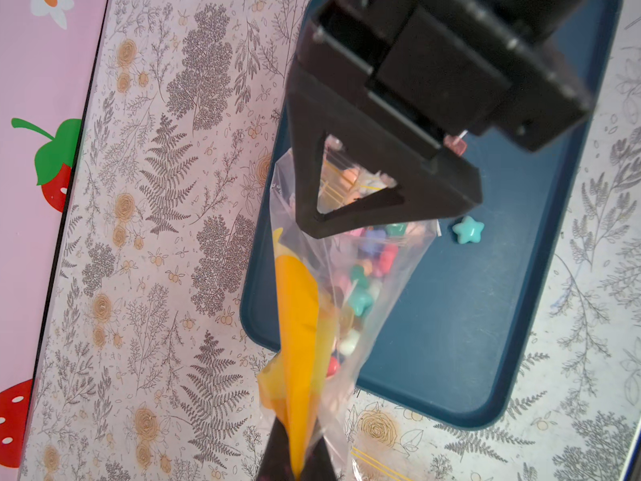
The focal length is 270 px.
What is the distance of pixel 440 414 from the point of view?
258mm

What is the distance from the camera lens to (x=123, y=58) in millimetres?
386

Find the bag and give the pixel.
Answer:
(377, 291)

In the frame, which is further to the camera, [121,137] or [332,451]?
[121,137]

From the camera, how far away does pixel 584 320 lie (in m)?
0.241

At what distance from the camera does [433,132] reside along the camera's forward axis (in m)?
0.071

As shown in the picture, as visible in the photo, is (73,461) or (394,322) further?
(73,461)

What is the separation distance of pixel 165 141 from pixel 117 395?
0.349 meters

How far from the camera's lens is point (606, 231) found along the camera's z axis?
240 millimetres

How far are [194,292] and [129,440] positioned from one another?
0.231 meters

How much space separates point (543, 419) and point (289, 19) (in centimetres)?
45.4

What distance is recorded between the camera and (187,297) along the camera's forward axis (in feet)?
1.115

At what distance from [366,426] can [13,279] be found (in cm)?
55.5

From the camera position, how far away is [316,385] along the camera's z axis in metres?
0.087

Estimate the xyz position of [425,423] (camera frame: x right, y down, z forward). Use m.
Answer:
(0.101, 0.166, 0.264)

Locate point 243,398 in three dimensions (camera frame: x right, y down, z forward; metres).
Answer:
(-0.093, 0.178, 0.313)

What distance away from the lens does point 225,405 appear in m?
0.319

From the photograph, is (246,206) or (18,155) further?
(18,155)
